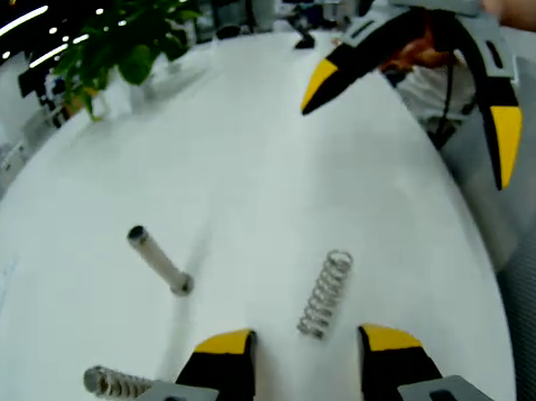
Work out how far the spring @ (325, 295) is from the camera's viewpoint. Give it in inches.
The camera is 5.2 in from the spring @ (325, 295).
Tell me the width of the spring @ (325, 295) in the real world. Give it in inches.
0.6 in, roughly.
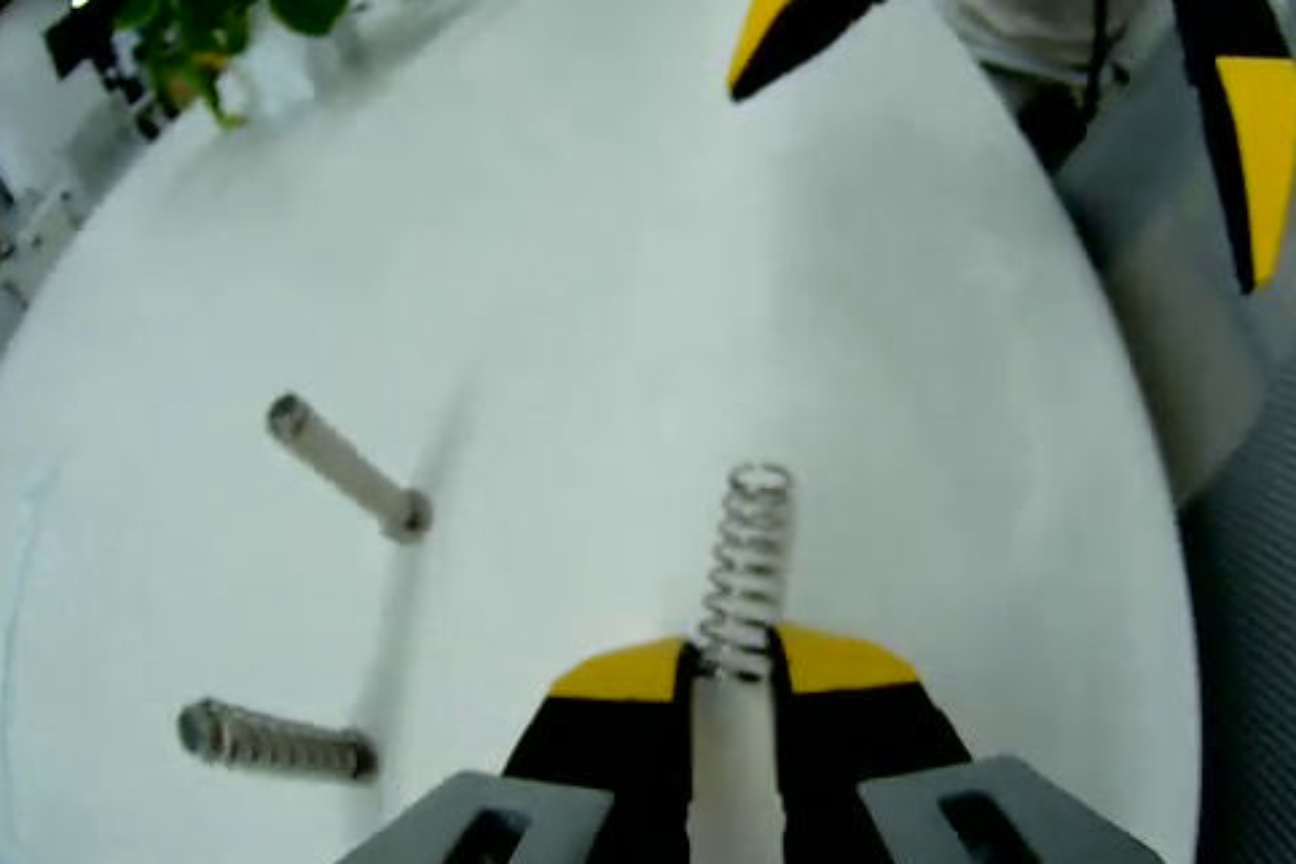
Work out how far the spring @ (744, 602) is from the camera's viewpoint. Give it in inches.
The camera is 4.9 in from the spring @ (744, 602).
